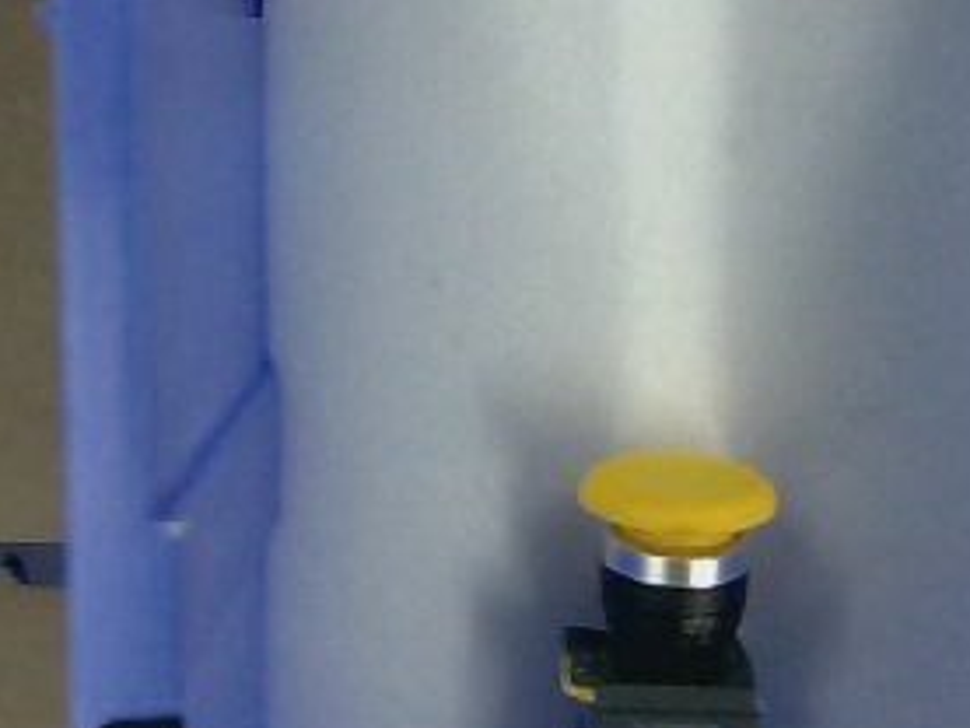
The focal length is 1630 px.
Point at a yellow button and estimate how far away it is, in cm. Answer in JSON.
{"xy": [670, 498], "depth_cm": 32.6}
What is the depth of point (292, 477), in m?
0.346
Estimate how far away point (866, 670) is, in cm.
35.3
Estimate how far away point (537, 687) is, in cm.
35.1
